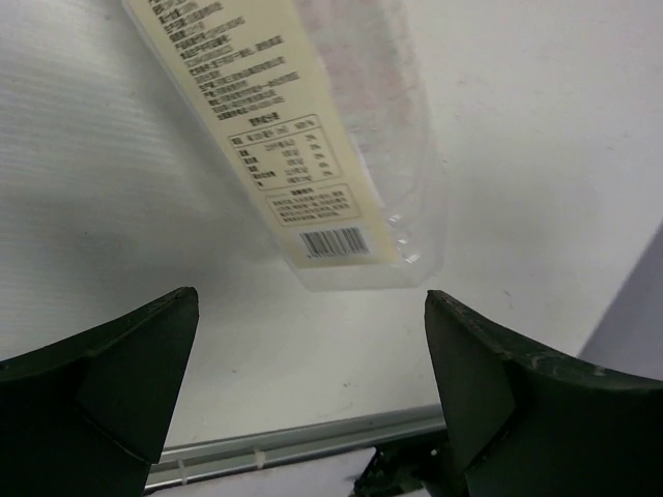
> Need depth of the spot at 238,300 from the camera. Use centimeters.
Roughly 26 cm.
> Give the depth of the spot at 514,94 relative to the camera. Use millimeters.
The spot at 514,94 sits about 290 mm away.
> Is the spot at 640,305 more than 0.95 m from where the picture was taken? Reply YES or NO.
NO
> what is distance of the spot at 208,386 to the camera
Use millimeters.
Approximately 286 mm.
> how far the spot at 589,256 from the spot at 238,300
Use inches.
I get 16 in.
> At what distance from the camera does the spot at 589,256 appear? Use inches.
About 18 in.
